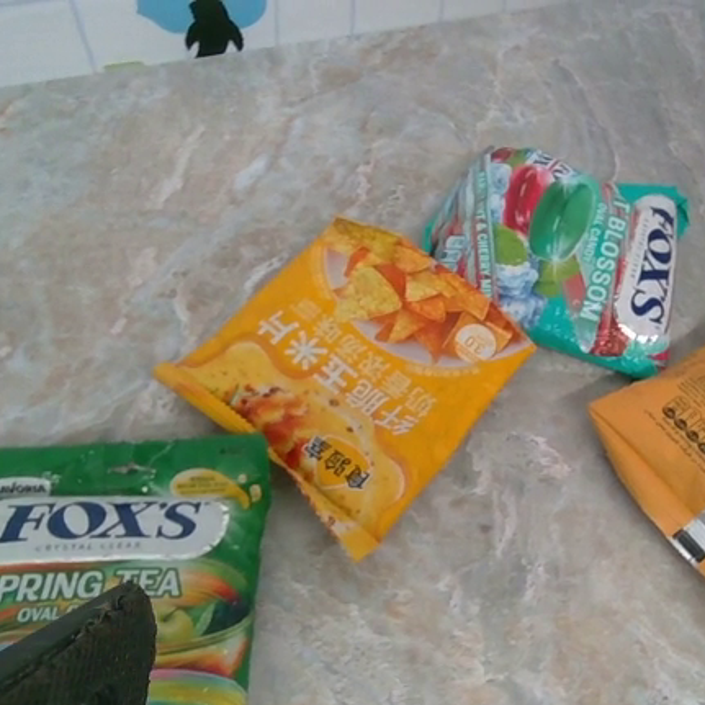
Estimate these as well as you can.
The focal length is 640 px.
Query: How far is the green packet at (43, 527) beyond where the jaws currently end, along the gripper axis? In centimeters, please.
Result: 12.8cm.
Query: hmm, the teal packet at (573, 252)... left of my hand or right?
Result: Right.
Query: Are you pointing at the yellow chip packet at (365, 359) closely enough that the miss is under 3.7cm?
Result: No.
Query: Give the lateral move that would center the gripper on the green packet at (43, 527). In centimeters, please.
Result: 16.2cm left.
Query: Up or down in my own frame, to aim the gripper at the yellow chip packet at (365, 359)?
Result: Down.
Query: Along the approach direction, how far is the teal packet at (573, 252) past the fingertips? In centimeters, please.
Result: 27.4cm.
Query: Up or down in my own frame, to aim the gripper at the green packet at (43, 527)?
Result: Down.
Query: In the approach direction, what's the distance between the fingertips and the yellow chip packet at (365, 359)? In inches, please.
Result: 8.5in.
